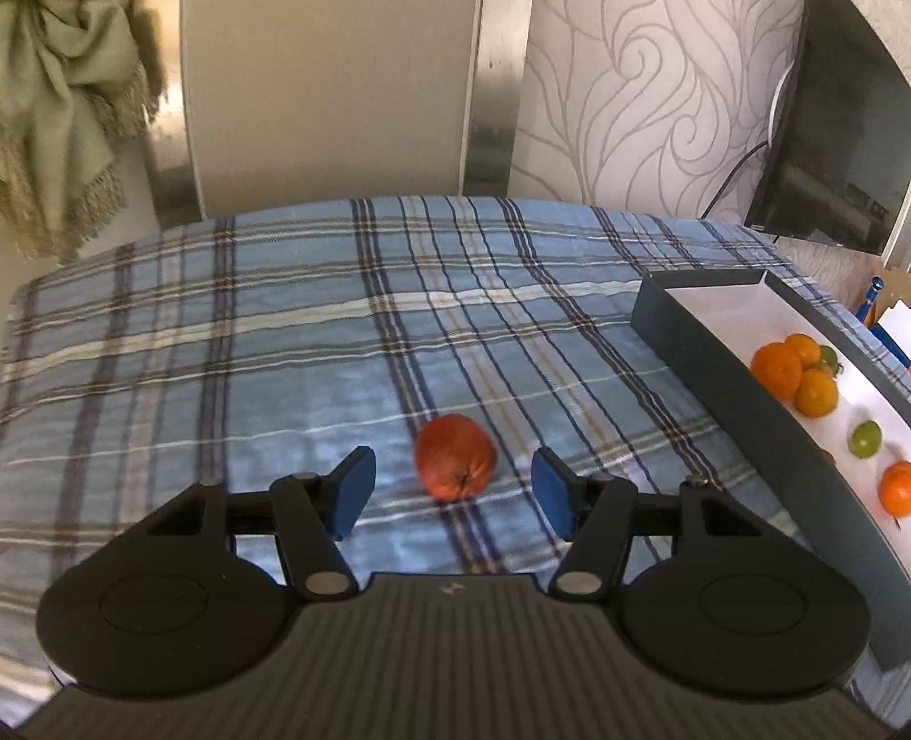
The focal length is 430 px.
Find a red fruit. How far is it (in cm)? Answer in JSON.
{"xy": [454, 464], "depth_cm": 16.2}
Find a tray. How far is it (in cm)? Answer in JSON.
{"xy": [672, 318], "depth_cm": 24.0}
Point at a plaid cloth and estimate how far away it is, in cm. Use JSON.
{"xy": [285, 341], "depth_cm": 23.7}
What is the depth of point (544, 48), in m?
0.40
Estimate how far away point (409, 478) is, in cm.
17.9
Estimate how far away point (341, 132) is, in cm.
37.2
